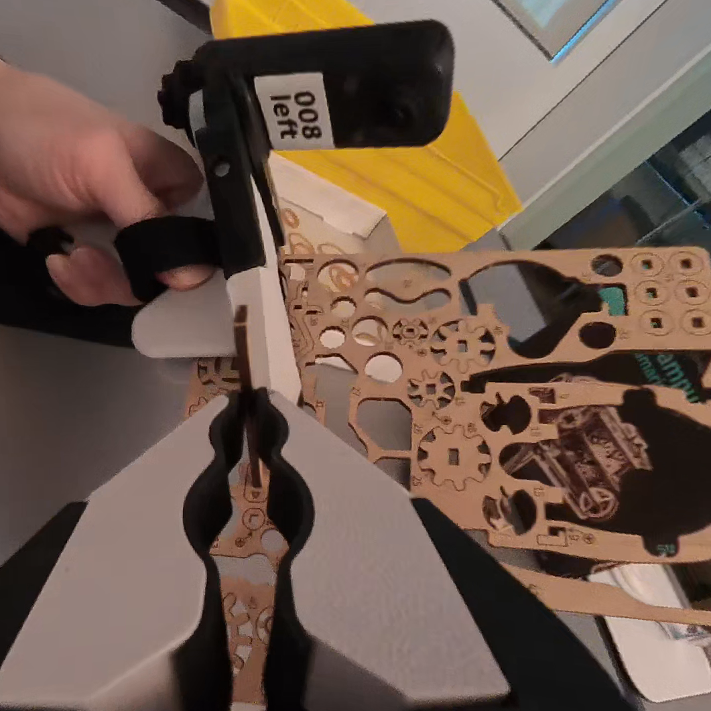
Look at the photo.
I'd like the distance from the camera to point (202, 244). I'd estimate 0.197 meters.
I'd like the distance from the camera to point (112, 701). I'd estimate 0.054 meters.
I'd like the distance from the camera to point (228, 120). I'd estimate 0.202 meters.
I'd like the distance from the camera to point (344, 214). I'd estimate 0.548 meters.
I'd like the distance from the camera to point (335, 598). I'd estimate 0.073 meters.
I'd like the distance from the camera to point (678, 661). I'd estimate 0.518 meters.
